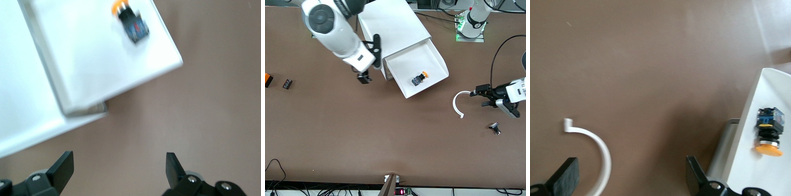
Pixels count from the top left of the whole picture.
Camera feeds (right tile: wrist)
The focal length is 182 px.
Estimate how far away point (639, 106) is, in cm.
45.2
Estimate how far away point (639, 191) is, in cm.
43.4
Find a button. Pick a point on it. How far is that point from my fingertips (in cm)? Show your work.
Where the fingertips would meet: at (633, 160), depth ≈ 16.4 cm
Button: at (770, 135), depth ≈ 34.3 cm
Ahead = object depth − fingertip depth = 34.3 − 16.4 = 17.9 cm
Right of the fingertips ≈ 25.0 cm
Down from the fingertips ≈ 2.0 cm
Distance = √(ahead² + right² + down²) = √(17.9² + 25.0² + 2.0²) = 30.8 cm
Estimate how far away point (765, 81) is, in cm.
38.3
